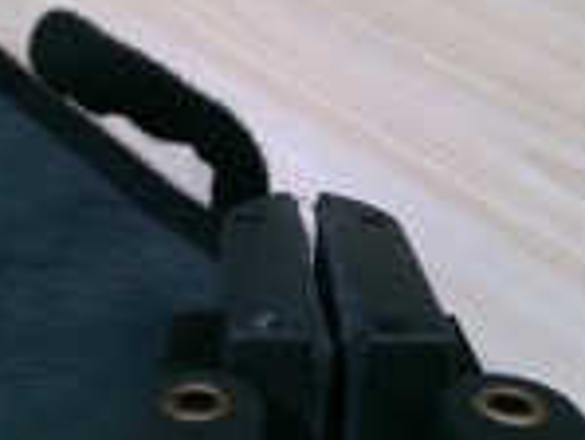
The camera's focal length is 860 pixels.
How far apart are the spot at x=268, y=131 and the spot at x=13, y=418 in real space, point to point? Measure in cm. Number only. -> 8.1
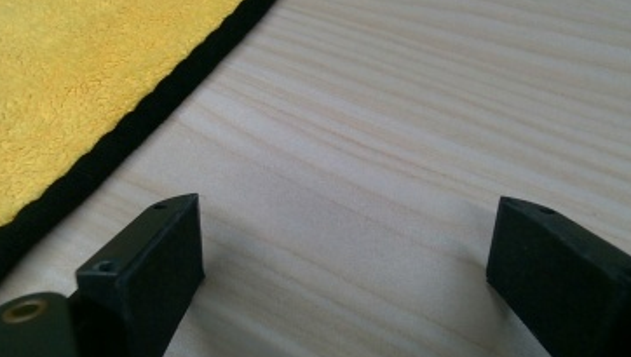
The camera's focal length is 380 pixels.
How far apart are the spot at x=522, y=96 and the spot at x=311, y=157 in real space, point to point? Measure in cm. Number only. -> 8.0
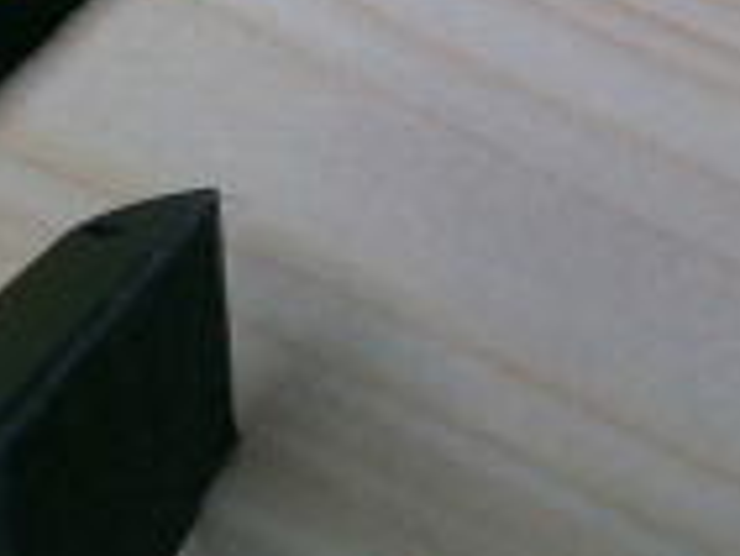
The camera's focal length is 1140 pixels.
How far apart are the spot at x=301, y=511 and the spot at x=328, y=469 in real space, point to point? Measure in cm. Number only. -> 0.4
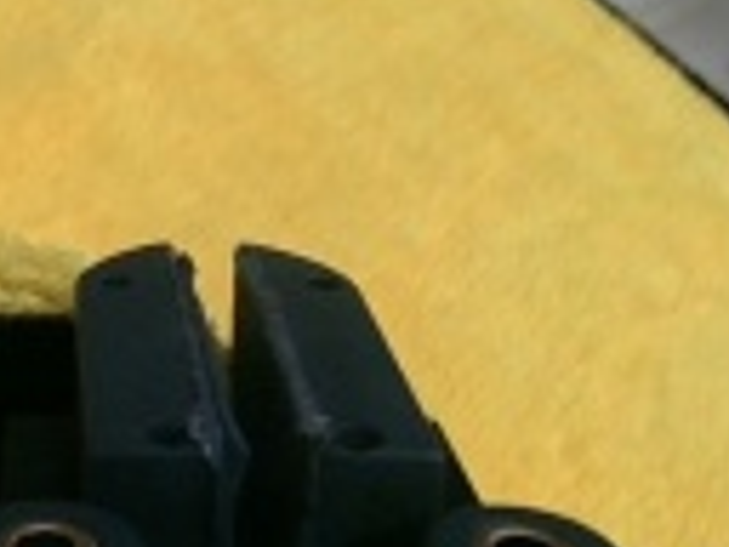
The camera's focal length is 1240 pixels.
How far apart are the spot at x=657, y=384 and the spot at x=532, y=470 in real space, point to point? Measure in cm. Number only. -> 4.8
